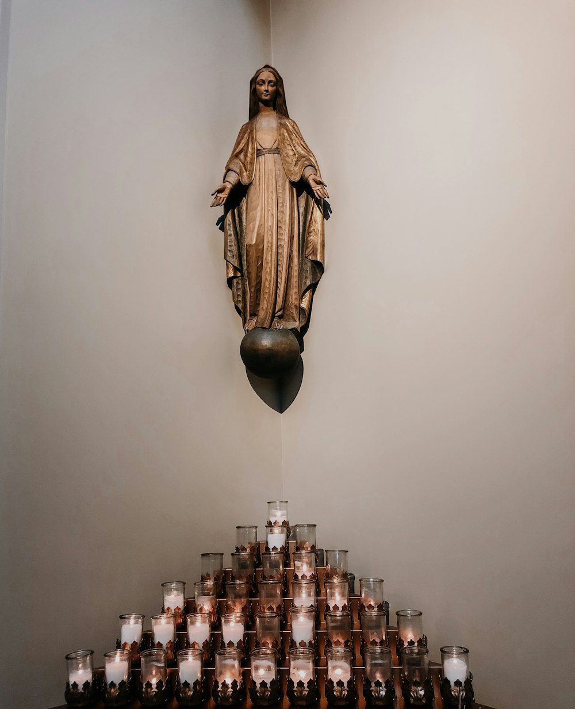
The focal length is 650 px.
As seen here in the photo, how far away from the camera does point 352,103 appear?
3535 mm

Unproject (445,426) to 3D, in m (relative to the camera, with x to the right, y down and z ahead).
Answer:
(0.70, 0.32, 2.89)

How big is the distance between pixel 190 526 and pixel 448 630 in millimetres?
1264

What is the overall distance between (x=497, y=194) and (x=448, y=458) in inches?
45.6

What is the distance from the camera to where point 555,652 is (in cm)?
241

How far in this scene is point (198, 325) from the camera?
11.2 ft

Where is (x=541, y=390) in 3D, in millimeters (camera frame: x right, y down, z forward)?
(999, 142, 2566)

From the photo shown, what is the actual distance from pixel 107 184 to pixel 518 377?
203 centimetres

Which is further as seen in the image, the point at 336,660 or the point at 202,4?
the point at 202,4

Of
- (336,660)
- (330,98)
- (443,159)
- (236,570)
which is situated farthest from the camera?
(330,98)

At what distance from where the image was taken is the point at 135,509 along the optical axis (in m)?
2.94

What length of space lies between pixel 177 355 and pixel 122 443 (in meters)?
0.55

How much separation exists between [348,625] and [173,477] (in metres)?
1.26

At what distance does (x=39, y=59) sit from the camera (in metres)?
2.83

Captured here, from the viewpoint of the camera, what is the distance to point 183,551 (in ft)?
10.2

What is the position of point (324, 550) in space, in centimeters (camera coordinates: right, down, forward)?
(17, 91, 304)

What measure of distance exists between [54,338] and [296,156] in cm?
161

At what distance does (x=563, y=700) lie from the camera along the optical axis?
7.73ft

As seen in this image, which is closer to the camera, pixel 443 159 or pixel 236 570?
pixel 236 570

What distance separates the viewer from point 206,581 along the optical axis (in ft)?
8.43

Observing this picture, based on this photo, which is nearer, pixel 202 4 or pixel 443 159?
pixel 443 159

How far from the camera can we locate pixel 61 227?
2.83m

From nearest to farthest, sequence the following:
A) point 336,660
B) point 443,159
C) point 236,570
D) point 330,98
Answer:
point 336,660
point 236,570
point 443,159
point 330,98
